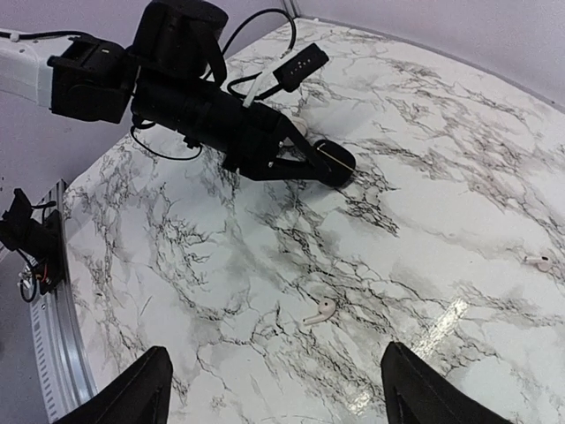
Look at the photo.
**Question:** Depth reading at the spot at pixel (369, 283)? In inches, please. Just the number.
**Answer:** 10.5

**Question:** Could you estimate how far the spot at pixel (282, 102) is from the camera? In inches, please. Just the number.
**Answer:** 18.2

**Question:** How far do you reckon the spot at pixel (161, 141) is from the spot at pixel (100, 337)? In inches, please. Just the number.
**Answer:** 13.8

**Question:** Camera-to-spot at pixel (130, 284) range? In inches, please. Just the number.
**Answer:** 14.1

